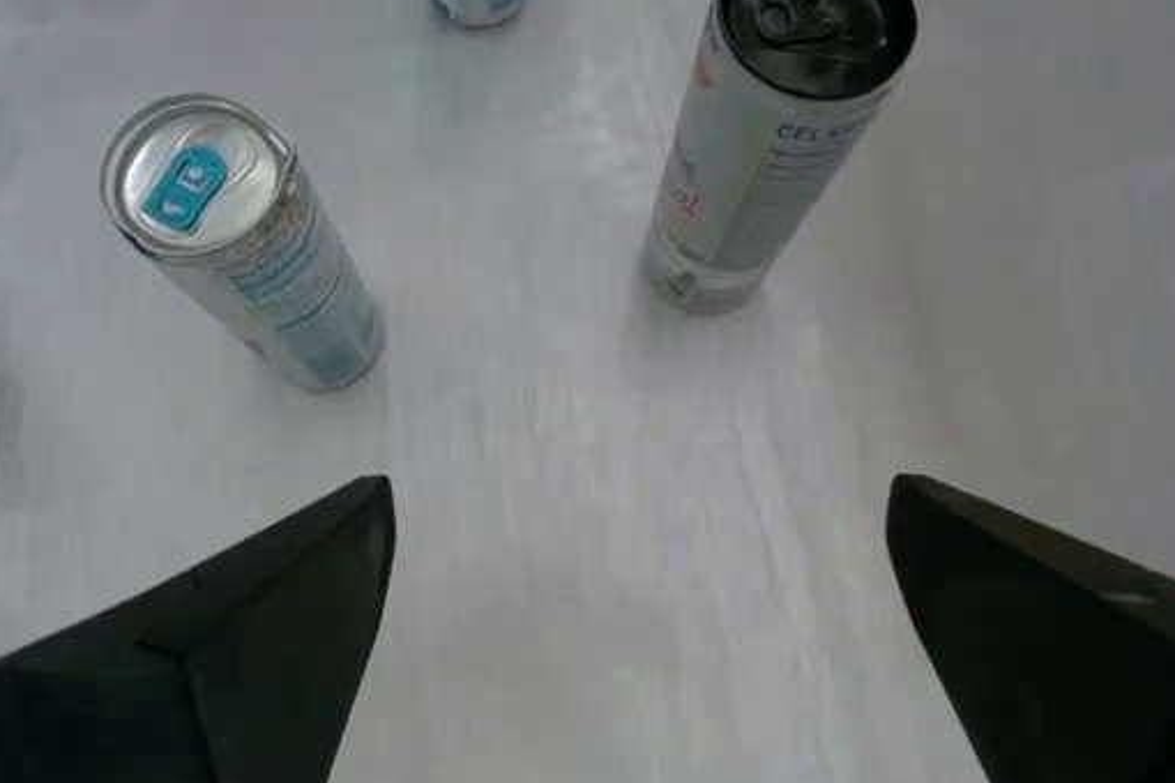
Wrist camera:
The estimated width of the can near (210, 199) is 50 mm.
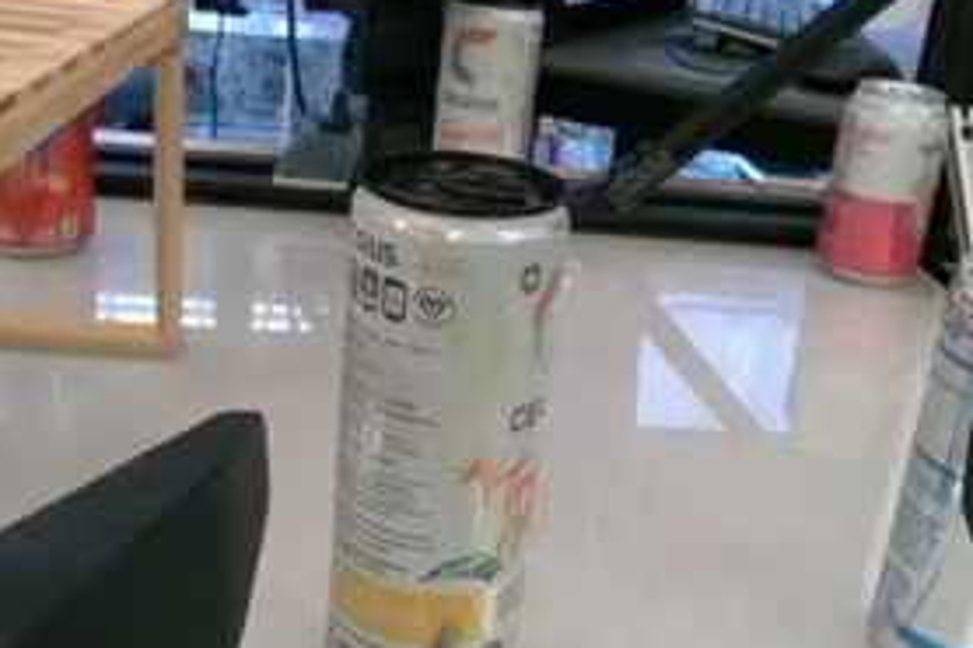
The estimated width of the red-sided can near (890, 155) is 64 mm.
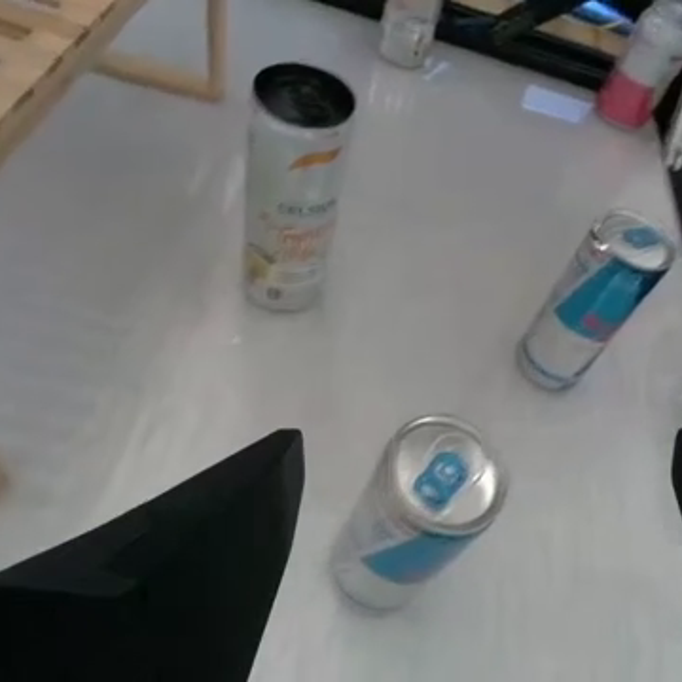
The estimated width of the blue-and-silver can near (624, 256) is 47 mm.
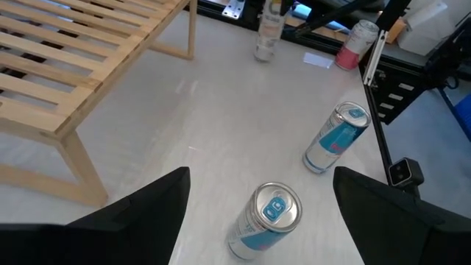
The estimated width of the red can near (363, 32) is 59 mm.
